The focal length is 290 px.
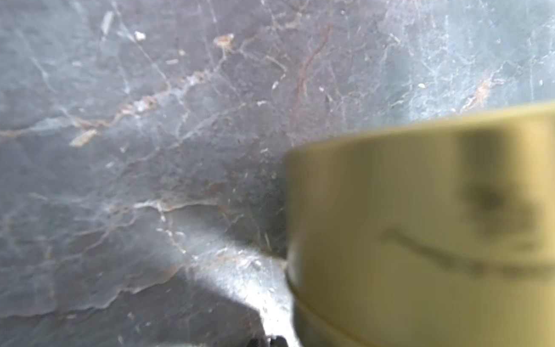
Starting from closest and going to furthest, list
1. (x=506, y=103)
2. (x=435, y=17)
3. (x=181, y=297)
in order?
(x=181, y=297) < (x=435, y=17) < (x=506, y=103)

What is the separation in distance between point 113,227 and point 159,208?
0.041 feet

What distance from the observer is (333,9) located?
0.111 meters

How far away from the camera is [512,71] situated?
0.609 feet

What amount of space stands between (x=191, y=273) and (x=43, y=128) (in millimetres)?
51

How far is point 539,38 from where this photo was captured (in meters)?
0.204

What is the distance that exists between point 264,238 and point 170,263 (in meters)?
0.031

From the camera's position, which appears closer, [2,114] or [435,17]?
[2,114]

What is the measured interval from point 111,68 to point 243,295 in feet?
0.241

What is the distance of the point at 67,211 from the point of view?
0.067 meters

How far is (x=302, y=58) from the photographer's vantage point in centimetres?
10.4

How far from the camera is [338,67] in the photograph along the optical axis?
11.2 cm

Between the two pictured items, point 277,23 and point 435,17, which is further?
point 435,17

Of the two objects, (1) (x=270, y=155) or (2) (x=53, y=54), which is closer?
(2) (x=53, y=54)

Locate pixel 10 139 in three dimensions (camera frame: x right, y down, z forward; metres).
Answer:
(-0.060, -0.007, 0.062)

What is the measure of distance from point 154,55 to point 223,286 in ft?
0.219

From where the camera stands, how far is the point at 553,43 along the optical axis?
0.215 m

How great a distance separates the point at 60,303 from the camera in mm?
66

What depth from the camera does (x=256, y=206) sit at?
95 millimetres

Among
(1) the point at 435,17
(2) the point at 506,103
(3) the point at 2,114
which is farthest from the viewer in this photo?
(2) the point at 506,103

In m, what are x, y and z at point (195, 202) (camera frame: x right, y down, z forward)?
(-0.025, 0.008, 0.084)

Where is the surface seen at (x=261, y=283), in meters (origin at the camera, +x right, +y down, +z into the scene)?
(-0.006, 0.036, 0.096)
